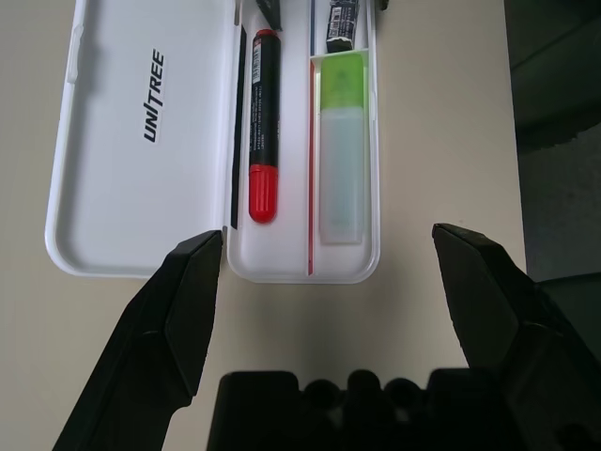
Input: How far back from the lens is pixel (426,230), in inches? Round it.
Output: 8
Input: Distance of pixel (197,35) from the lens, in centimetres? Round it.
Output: 23
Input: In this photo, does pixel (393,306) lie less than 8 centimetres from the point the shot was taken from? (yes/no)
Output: No
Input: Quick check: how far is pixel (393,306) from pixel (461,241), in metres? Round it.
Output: 0.10
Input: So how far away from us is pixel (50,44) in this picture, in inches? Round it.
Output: 11
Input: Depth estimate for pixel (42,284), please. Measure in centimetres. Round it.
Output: 25
